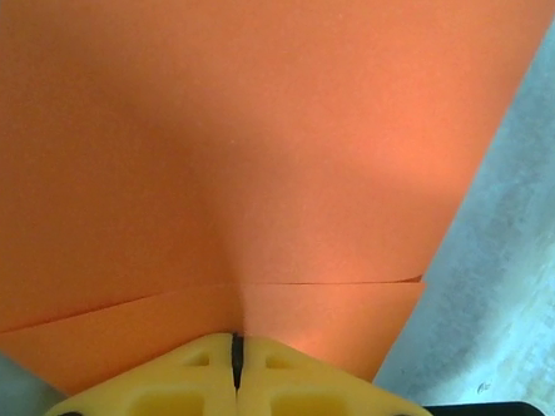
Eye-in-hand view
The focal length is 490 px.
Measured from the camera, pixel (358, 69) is 3.6in away.
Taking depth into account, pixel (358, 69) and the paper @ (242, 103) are 1.1in apart.
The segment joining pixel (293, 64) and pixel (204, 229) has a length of 1.2in.
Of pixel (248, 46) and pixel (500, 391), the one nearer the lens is pixel (248, 46).
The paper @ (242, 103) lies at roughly 2.9in from the camera.
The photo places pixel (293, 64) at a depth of 3.1in.
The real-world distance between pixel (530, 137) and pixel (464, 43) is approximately 2.5in.
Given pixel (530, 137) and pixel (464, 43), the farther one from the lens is pixel (530, 137).
